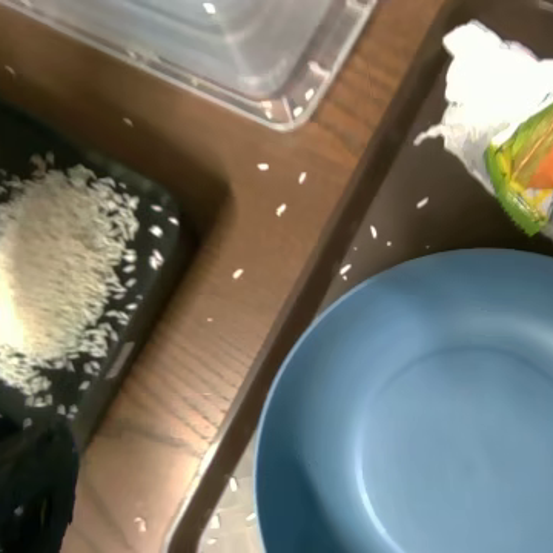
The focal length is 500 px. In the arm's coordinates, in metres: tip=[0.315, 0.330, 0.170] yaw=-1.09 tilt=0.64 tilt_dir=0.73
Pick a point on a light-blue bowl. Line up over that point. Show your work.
Light-blue bowl: pixel (446, 369)
Where the gripper would land: (373, 400)
Offset right in the image ~ 0.038 m
Offset up in the image ~ 0.016 m
Image right, in the arm's axes = (cos(yaw), sin(yaw)) = (cos(-1.09), sin(-1.09)) = (0.462, -0.887)
Image up, in the arm's axes = (-sin(yaw), cos(yaw)) = (0.887, 0.462)
Move = offset right * image right + offset up * image up = 0.038 * (0.462, -0.887) + 0.016 * (0.887, 0.462) = (0.032, -0.026) m
Goal = tip + move = (0.315, 0.330) + (0.032, -0.026) = (0.347, 0.304) m
Distance to move = sqrt(0.032**2 + (-0.026)**2) = 0.041 m
Lined up already (within 0.02 m)? 0.041 >= 0.02, so no
